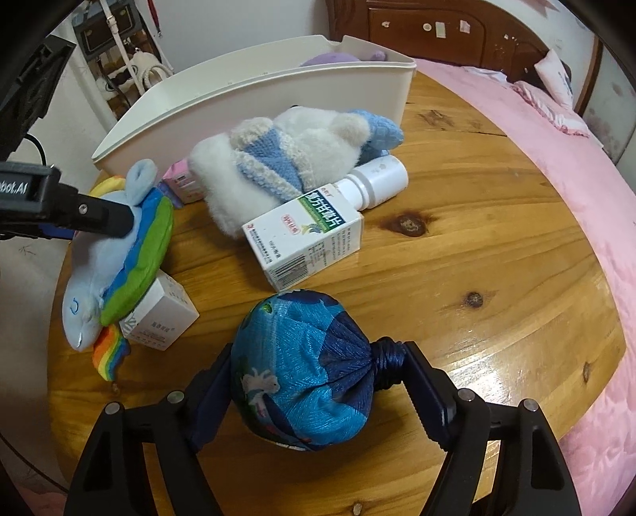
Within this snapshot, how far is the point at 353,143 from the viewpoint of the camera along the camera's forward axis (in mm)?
134

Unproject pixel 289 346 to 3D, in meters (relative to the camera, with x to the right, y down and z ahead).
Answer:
(-0.011, 0.024, 0.085)

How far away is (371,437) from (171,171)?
0.767 ft

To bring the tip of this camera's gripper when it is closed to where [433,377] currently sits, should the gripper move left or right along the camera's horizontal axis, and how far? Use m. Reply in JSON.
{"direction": "right", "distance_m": 0.041}

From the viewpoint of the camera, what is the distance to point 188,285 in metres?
0.16

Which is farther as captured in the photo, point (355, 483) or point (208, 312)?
point (208, 312)

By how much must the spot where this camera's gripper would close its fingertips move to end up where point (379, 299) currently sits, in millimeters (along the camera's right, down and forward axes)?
(33, -25, 12)

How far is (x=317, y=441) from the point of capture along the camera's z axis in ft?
0.25

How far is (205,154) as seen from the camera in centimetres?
11.0

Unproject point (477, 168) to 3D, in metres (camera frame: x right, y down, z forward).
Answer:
(0.154, -0.109, 0.189)

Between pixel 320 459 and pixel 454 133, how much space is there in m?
0.33

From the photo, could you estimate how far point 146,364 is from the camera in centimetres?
13.2

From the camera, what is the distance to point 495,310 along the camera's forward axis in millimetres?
131

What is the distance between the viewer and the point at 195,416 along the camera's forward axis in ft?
0.21

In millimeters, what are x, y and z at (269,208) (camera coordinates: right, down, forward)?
(-30, -41, 134)

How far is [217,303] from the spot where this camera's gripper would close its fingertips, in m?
0.07

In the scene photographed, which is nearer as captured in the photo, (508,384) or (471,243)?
(508,384)

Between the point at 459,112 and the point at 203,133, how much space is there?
1.069ft

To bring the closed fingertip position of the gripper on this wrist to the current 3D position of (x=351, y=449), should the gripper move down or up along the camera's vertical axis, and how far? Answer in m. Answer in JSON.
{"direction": "down", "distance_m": 0.053}

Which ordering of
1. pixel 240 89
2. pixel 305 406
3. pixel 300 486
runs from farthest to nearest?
pixel 240 89 > pixel 300 486 > pixel 305 406

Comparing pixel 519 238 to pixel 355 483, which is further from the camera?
pixel 519 238

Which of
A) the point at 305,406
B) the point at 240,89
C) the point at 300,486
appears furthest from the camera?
the point at 240,89

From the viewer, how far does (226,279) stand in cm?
15.6

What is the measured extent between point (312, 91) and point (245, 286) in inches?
6.19

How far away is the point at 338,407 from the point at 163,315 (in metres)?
0.11

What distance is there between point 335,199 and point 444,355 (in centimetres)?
10.9

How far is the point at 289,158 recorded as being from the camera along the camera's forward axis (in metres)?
0.12
